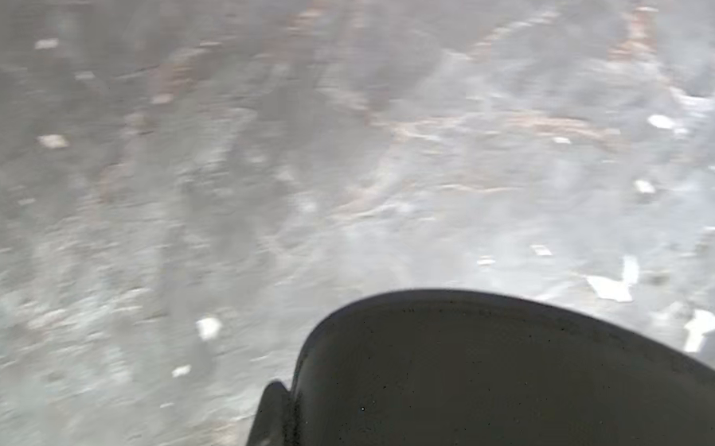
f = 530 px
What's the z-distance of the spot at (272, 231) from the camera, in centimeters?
15.1 cm
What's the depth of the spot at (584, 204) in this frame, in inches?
5.6 in
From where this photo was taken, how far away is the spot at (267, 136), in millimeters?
143 mm
